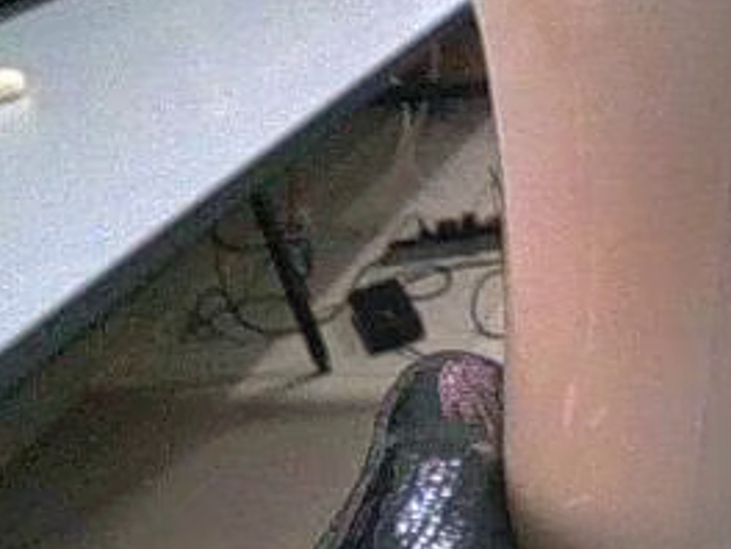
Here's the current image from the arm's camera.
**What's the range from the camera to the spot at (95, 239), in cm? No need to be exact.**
Approx. 58 cm

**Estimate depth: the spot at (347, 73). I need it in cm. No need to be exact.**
Approx. 75 cm

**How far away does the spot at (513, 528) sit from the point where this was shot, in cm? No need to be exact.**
Approx. 7 cm

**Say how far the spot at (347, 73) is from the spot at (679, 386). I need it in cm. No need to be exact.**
Approx. 70 cm

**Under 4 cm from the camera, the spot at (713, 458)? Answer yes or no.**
No

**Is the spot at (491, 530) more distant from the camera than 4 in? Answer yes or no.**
No

